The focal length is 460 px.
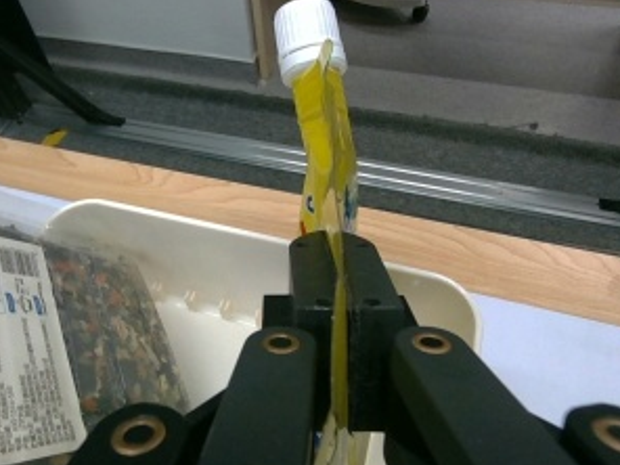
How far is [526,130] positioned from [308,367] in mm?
1408

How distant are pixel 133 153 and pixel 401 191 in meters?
0.777

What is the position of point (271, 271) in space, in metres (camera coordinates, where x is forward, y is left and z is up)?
(0.252, 0.022, -0.022)

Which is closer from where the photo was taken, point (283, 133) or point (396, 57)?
point (283, 133)

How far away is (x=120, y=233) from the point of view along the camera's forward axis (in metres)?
0.266

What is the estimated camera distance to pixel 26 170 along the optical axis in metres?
0.420

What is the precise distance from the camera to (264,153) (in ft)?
4.236

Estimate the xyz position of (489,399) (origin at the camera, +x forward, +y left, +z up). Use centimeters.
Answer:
(5.9, -2.3, -2.2)

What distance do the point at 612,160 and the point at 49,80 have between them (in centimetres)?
155.9

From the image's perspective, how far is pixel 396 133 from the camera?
4.311 feet

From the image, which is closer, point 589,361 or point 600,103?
point 589,361

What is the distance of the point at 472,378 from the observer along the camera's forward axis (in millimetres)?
64

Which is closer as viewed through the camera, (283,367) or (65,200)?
(283,367)

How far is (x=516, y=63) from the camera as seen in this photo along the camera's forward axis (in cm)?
148.2

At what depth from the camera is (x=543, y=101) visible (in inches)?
54.02

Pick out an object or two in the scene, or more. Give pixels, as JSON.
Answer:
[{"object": "yellow pouch", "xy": [327, 147]}]

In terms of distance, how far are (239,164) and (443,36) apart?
85.7 cm

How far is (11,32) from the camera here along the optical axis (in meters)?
1.203
